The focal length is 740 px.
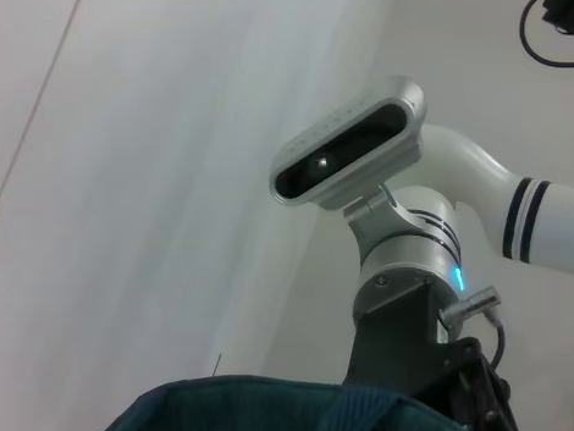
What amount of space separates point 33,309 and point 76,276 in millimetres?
68

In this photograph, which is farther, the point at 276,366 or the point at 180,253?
the point at 276,366

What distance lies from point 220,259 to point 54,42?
0.599 meters

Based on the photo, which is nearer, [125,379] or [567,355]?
[125,379]

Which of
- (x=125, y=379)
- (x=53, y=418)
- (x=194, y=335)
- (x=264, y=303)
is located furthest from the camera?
(x=264, y=303)

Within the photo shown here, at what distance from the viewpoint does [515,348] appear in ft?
5.289

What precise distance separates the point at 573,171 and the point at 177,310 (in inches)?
39.55

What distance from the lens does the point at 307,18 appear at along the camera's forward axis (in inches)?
47.50

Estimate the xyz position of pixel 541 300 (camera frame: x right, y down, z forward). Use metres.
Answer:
(0.550, 0.185, 1.623)

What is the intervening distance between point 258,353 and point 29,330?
902 millimetres

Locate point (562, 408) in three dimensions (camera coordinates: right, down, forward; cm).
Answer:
(57.9, 40.7, 158.2)

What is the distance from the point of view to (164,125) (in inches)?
33.54

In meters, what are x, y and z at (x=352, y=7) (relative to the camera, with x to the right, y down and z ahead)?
(0.126, -0.402, 1.451)

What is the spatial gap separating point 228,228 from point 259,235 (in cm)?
17.5

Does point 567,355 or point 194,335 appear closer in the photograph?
point 194,335

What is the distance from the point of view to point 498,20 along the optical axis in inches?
68.35

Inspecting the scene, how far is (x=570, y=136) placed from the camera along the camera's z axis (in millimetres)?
1665

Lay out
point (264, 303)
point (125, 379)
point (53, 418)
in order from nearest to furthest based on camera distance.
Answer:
1. point (53, 418)
2. point (125, 379)
3. point (264, 303)

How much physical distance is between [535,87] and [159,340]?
3.584 ft

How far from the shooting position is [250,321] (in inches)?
57.32

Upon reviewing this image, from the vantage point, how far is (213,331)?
1.251 metres

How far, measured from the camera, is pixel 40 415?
0.790 metres

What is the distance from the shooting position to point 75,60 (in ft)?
2.153
